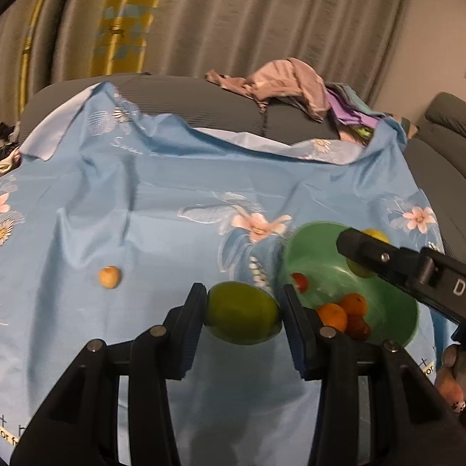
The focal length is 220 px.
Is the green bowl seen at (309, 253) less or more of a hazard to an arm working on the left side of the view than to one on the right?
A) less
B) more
A
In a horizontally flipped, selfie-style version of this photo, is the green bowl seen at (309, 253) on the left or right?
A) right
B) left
B
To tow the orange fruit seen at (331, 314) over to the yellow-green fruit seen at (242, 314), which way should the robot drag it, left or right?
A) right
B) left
B
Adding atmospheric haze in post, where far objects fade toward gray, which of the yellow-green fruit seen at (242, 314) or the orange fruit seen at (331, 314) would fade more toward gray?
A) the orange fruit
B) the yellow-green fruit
A
